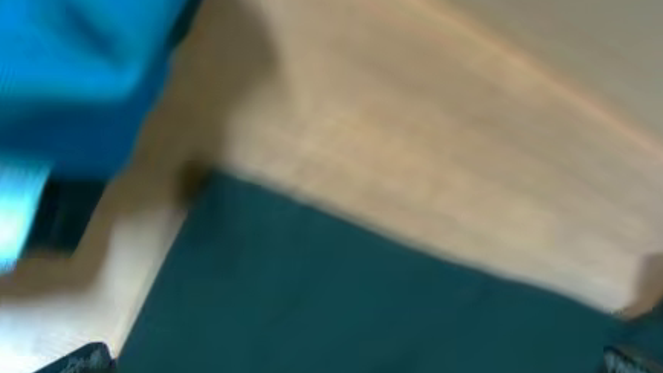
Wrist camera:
Identify whichever of pixel (x=167, y=167) and pixel (x=523, y=155) lies farther from the camera. Answer in a sentence. Answer: Pixel (x=523, y=155) is farther.
How far does pixel (x=144, y=23) sit from pixel (x=329, y=262) in centimeters? Answer in a sentence. Answer: That's roughly 18.8 centimeters.
Estimate the distance that separates pixel (x=523, y=155) and pixel (x=225, y=43). [centimeters] Tell me briefly. Answer: Looks like 25.6 centimeters.
farther from camera: pixel (x=144, y=23) or pixel (x=590, y=304)? Tell me briefly. Answer: Pixel (x=590, y=304).
Based on this photo, what's the distance between pixel (x=590, y=304) and pixel (x=132, y=103) in centimeters? Tell me briefly. Answer: Roughly 36.9 centimeters in a straight line.
Where along the depth axis is pixel (x=225, y=43), counting from the camera in centimeters? Tell me briefly. Answer: Maybe 35.5 centimeters.
